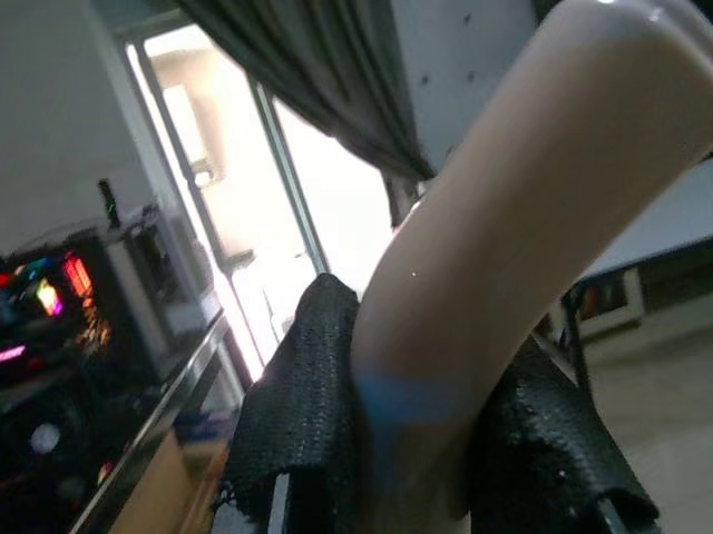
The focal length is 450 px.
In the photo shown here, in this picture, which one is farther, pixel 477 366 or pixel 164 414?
pixel 164 414

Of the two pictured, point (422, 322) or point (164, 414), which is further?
point (164, 414)

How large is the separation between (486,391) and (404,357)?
0.040 feet

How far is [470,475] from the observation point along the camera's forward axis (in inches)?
2.59

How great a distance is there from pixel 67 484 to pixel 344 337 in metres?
0.98

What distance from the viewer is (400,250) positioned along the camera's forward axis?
0.207 feet

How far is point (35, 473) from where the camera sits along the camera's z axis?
2.769ft

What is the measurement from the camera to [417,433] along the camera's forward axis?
0.204 feet

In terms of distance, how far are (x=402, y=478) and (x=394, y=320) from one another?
2.4 centimetres

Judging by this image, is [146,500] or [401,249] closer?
[401,249]

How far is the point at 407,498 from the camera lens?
2.62 inches

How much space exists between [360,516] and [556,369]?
35mm

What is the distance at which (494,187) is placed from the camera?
5.7 cm

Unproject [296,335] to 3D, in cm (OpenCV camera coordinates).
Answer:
(-0.9, 1.2, 6.9)

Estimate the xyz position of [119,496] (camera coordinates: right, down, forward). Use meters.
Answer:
(-0.424, 0.427, 0.800)

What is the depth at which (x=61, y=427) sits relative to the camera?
900mm

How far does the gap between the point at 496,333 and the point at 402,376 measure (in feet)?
0.04

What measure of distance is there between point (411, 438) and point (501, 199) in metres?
0.04

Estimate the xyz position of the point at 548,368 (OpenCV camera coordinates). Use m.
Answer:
(0.027, 0.016, 0.064)

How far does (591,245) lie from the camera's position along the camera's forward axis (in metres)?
0.06

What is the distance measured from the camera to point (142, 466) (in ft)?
2.84
